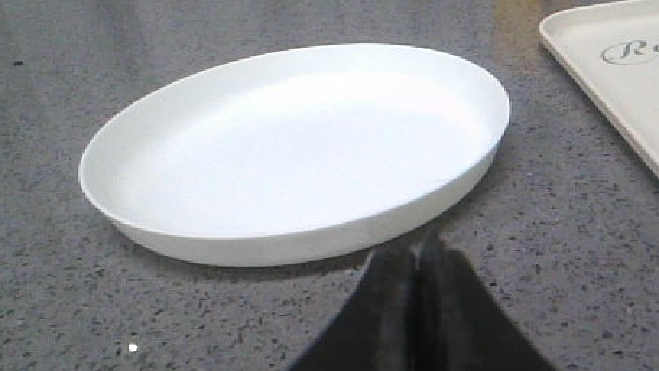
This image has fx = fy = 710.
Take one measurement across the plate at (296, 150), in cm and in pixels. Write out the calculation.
True size ≈ 17.0 cm
Edge pixels: (85, 193), (509, 119)
Apparent size = √((509 − 85)² + (193 − 119)²) = 430 px
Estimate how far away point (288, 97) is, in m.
0.389
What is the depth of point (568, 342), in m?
0.207
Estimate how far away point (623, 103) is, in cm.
34.2
